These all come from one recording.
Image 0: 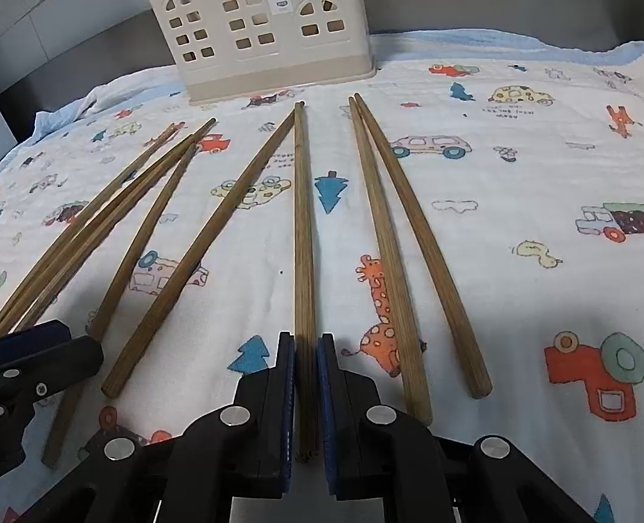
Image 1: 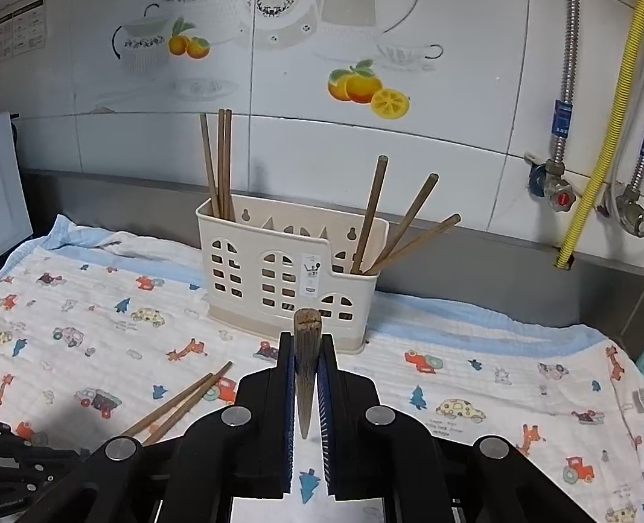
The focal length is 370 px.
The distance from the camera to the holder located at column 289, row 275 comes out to 37.3 cm.
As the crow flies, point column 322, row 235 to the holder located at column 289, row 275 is 6.5 cm.
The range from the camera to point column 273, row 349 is 41.1 cm.
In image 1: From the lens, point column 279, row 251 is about 35.8 cm away.
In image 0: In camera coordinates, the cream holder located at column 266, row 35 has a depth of 27.7 cm.
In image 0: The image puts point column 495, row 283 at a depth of 13.6 cm.
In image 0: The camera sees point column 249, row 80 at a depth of 31.4 cm.
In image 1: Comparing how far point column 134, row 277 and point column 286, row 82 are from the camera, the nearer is point column 286, row 82.
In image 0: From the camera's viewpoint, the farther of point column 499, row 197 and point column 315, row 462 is point column 499, row 197.
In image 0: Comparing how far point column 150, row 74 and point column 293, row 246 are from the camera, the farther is point column 150, row 74.
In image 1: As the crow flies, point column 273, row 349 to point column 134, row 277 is 24.3 cm.
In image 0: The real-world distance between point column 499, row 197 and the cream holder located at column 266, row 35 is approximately 23.9 cm.
